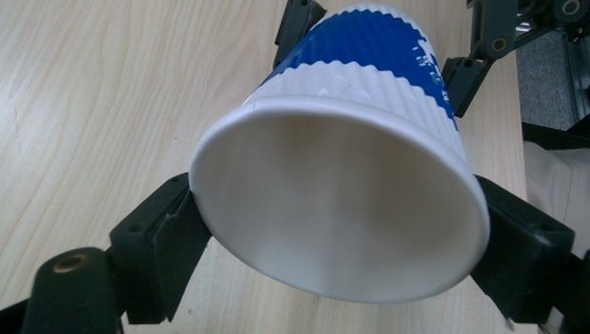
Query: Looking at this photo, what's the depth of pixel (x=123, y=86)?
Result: 25.4 centimetres
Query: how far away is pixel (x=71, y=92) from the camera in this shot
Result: 25.2 centimetres
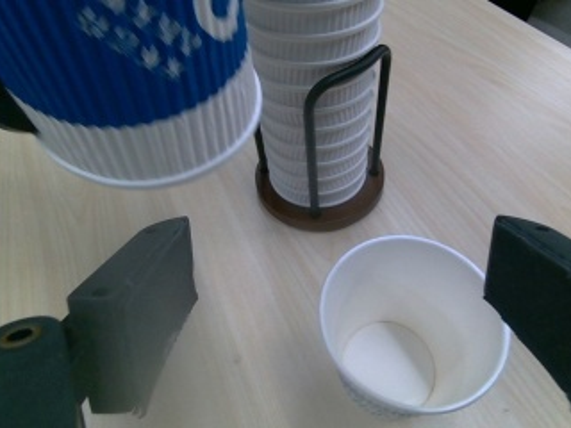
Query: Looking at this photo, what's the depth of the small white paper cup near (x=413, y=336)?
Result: 24.6 centimetres
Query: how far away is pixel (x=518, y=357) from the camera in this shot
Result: 23.2 centimetres
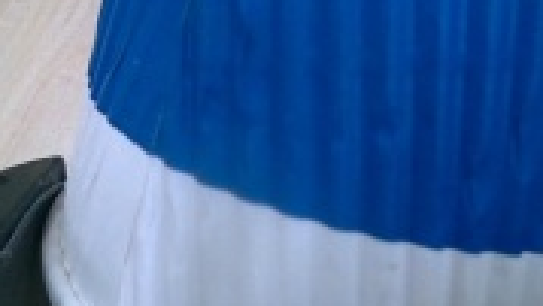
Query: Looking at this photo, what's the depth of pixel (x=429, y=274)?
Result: 6.2 centimetres
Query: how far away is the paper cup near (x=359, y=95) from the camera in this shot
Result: 5.6 centimetres
